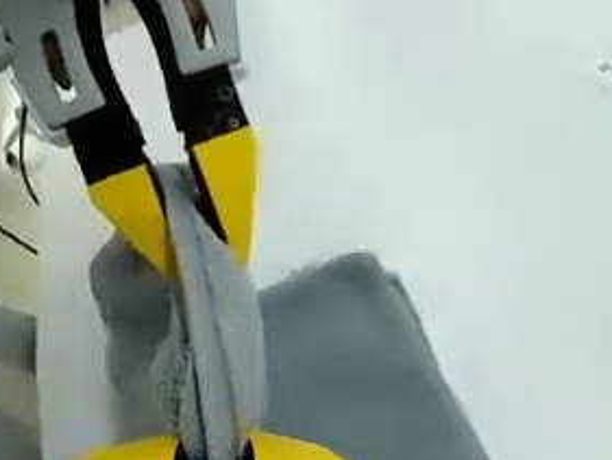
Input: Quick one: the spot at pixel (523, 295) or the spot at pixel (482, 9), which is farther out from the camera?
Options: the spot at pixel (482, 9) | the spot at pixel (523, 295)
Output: the spot at pixel (482, 9)
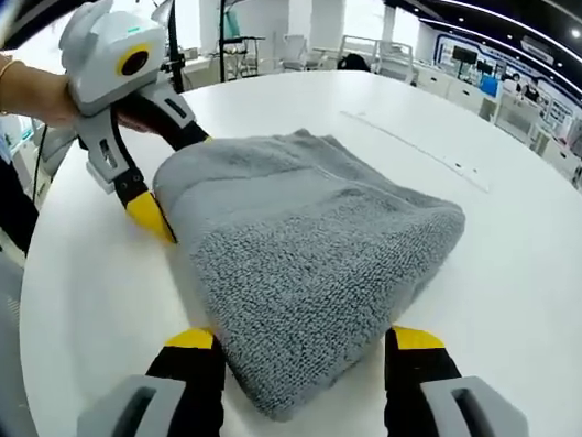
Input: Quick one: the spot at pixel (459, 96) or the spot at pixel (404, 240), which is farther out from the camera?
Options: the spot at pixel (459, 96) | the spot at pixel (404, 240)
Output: the spot at pixel (459, 96)
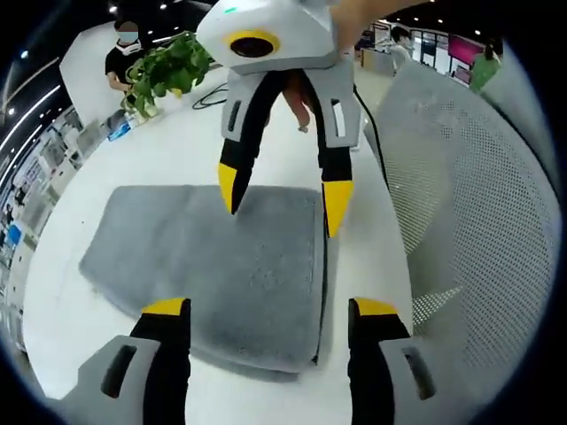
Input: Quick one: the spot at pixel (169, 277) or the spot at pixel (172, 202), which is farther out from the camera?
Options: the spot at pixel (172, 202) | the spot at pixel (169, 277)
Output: the spot at pixel (172, 202)
